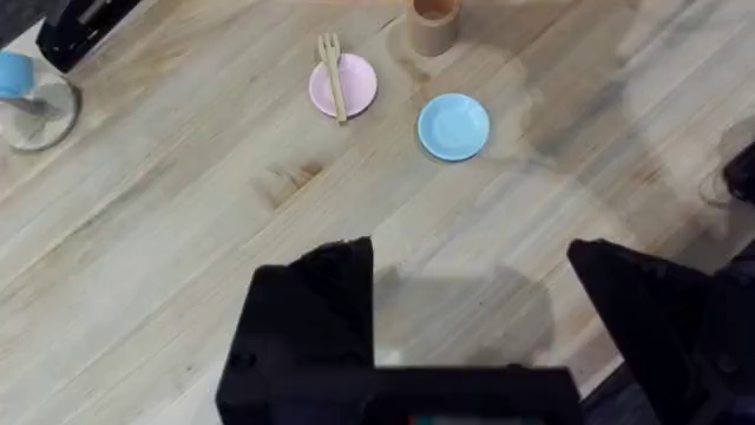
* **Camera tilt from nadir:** 12°
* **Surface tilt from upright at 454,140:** 85°
